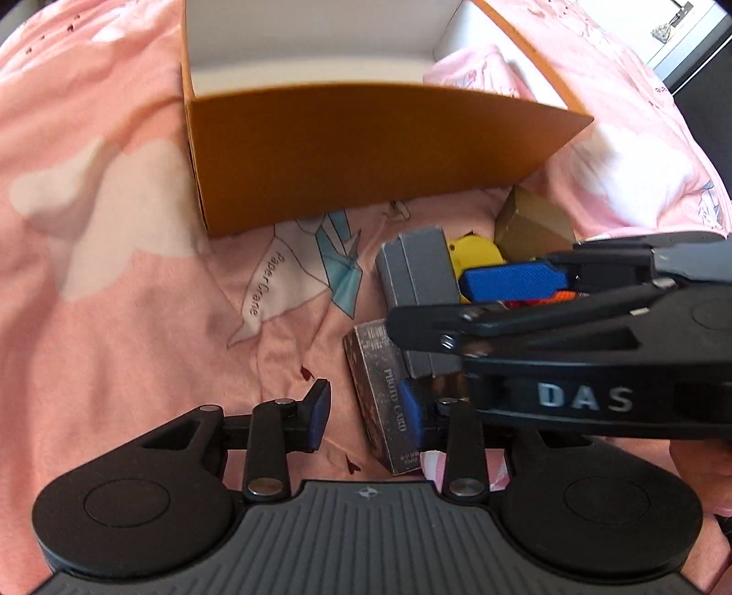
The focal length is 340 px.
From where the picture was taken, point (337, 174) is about 19.2 centimetres away.
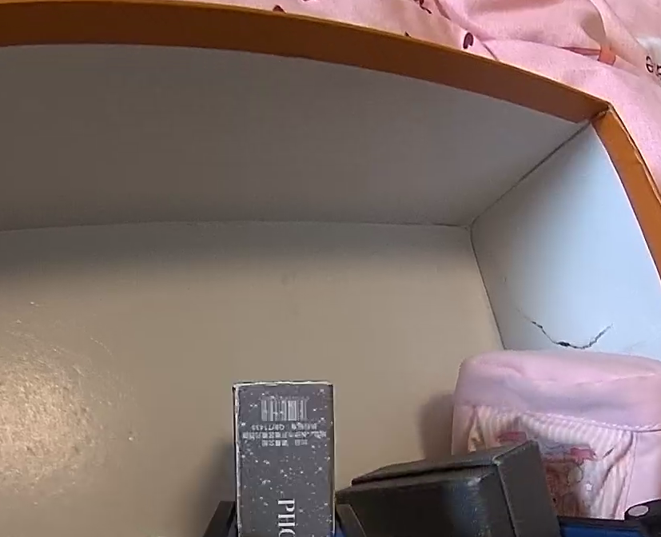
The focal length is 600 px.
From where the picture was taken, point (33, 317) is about 20.3 centimetres away.
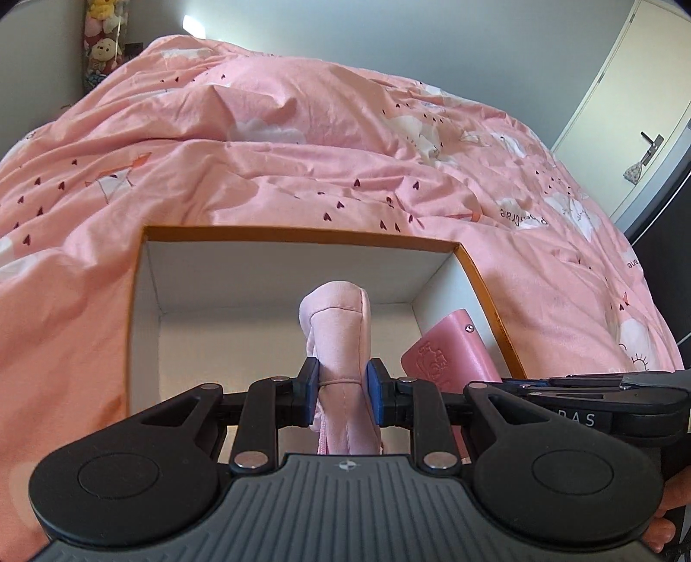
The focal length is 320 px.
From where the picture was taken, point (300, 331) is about 32.7 centimetres away.
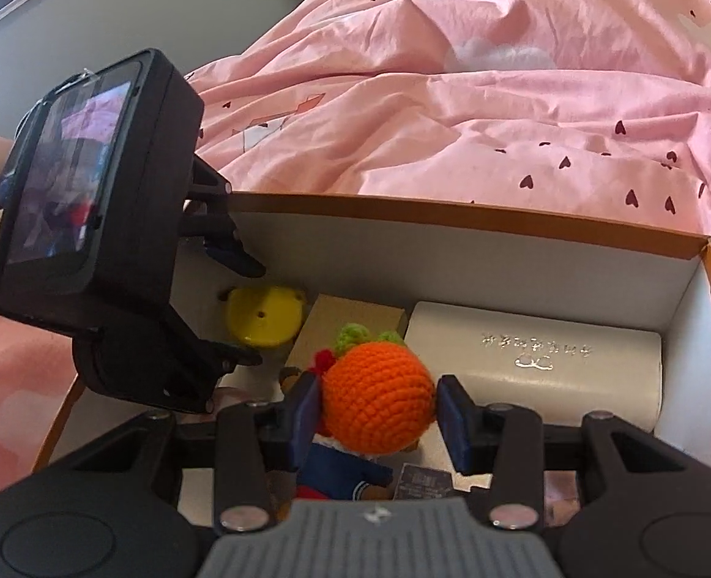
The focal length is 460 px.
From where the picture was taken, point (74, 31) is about 105.1 centimetres away.
